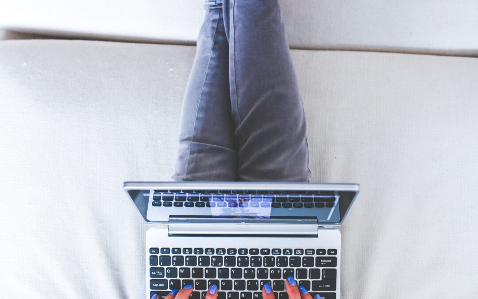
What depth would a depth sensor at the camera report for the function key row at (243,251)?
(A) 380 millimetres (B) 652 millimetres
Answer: B
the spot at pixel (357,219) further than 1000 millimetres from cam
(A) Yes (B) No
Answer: B
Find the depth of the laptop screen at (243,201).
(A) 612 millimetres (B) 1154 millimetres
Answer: A
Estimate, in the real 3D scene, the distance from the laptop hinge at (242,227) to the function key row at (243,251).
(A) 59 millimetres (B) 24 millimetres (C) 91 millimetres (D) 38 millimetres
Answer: D
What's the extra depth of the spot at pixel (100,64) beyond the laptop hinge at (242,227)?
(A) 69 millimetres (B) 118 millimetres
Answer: B
